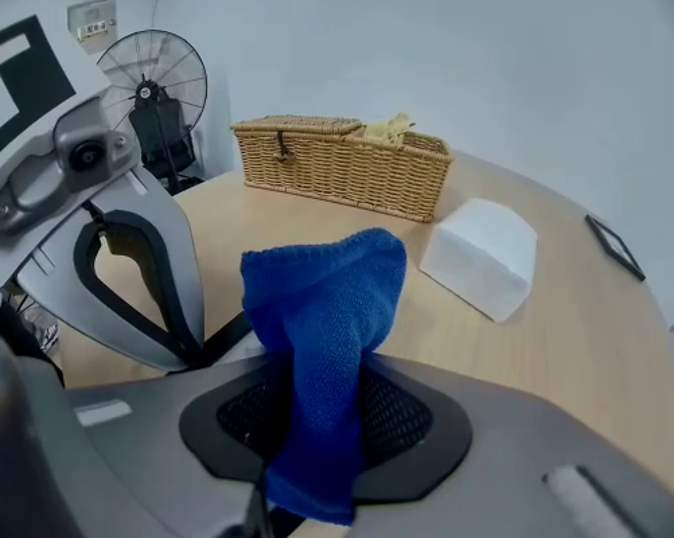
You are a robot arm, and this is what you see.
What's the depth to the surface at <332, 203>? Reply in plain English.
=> Relative to the camera, the surface at <332, 203> sits at a depth of 10.7 in.
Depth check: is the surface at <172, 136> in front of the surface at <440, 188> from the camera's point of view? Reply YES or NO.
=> NO
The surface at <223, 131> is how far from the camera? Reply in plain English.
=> The surface at <223, 131> has a depth from the camera of 48.5 in.
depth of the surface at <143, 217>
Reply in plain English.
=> The distance from the camera to the surface at <143, 217> comes out to 3.1 in.
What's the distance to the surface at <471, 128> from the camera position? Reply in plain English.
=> Seen from the camera, the surface at <471, 128> lies at a depth of 21.5 in.
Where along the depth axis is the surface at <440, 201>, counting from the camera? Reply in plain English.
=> The surface at <440, 201> sits 12.0 in from the camera.
